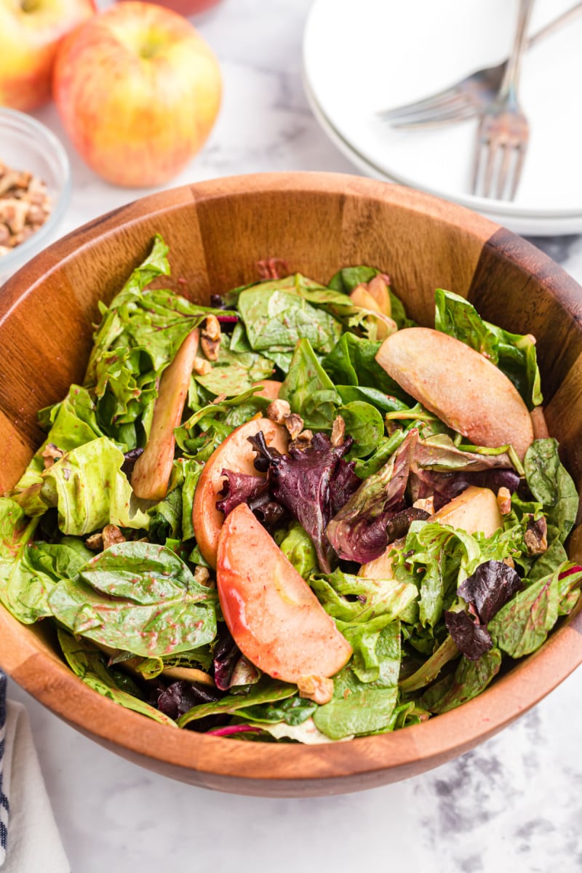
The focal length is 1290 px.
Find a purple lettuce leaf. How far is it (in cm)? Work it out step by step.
Pixel: (314, 487)
Edges: (314, 435), (323, 571)
Apparent span = √((323 - 314)² + (571 - 435)²) = 136 px
Real span ≈ 5.4 cm
Distance = focal length · real span / apparent span = 1290 · 5.4 / 136 = 51.2 cm
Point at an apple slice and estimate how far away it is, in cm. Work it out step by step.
Pixel: (272, 605)
Edges: (223, 524), (316, 675)
Apparent span = √((316 - 223)² + (675 - 524)²) = 177 px
Real span ≈ 6.6 cm
Distance = focal length · real span / apparent span = 1290 · 6.6 / 177 = 48.1 cm
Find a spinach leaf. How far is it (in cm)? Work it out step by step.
Pixel: (138, 602)
Edges: (54, 589), (214, 614)
Apparent span = √((214 - 54)² + (614 - 589)²) = 162 px
Real span ≈ 6.2 cm
Distance = focal length · real span / apparent span = 1290 · 6.2 / 162 = 49.4 cm
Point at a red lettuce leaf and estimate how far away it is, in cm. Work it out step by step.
Pixel: (489, 588)
Edges: (469, 607), (511, 567)
Apparent span = √((511 - 469)² + (607 - 567)²) = 58 px
Real span ≈ 2.2 cm
Distance = focal length · real span / apparent span = 1290 · 2.2 / 58 = 48.9 cm
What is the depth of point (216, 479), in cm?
51.1
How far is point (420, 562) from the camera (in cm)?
49.2
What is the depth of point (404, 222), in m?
0.562
